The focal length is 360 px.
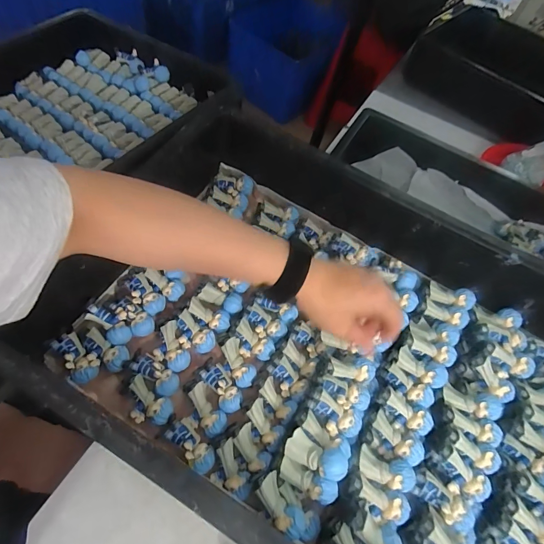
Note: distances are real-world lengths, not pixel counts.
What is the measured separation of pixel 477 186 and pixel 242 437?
25.56 inches

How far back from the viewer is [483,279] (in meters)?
0.512

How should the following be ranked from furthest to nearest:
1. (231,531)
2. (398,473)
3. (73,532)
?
1. (73,532)
2. (398,473)
3. (231,531)

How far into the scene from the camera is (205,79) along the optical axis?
595mm

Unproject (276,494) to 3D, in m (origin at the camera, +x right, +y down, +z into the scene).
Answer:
(0.002, 0.204, 0.327)

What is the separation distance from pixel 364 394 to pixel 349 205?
23.7 cm

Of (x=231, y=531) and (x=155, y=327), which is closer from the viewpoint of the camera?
(x=231, y=531)

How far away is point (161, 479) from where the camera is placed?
25.5 centimetres

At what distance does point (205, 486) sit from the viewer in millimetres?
258

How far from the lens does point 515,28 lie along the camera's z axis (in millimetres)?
1096

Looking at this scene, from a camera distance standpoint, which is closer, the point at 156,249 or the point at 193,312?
the point at 156,249

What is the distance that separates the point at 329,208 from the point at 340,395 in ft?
0.821

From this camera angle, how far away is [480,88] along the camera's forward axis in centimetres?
90.9

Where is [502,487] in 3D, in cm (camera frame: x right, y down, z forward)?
(23.4, 22.0, 38.5)

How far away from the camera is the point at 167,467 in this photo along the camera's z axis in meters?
0.259

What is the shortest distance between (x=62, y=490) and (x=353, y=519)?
0.340 meters

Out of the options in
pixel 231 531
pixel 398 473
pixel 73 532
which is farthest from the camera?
pixel 73 532

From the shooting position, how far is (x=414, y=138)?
27.92 inches

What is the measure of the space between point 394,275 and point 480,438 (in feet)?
0.647

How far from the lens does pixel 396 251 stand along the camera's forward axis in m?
0.507

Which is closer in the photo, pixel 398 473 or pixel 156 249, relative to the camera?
pixel 156 249

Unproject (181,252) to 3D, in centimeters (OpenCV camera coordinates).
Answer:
(-7.6, -1.7, 28.6)

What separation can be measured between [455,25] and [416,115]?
17.48 inches
